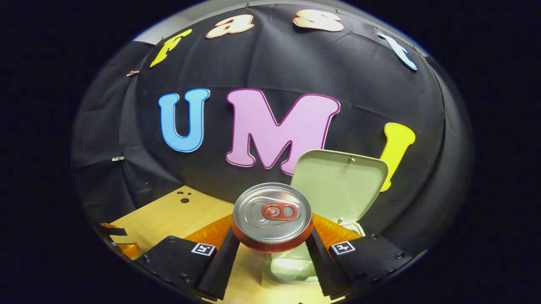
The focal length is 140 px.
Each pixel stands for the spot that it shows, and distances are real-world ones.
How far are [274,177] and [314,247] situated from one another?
1.339ft

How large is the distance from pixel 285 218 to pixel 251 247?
0.038 m

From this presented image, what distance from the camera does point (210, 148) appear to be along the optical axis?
49.8cm

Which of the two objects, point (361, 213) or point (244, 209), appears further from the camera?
point (361, 213)

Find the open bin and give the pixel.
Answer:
[296, 266]

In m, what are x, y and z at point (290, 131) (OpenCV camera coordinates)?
(0.059, -0.085, 0.391)

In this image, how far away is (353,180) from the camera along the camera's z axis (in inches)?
8.16

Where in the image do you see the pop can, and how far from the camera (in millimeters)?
[272,217], 79 millimeters

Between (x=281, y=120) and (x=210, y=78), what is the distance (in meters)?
0.323

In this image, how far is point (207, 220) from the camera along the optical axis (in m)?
0.539

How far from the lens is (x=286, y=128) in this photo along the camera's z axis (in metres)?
0.391

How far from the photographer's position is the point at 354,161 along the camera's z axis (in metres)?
0.196

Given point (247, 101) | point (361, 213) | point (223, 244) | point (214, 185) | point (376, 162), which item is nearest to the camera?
point (223, 244)

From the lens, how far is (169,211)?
508 mm

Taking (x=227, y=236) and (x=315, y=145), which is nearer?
(x=227, y=236)

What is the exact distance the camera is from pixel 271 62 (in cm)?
32.1

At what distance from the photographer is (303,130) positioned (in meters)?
0.380

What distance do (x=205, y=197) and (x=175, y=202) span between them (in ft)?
0.659

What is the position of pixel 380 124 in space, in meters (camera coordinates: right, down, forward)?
(0.334, -0.111, 0.301)
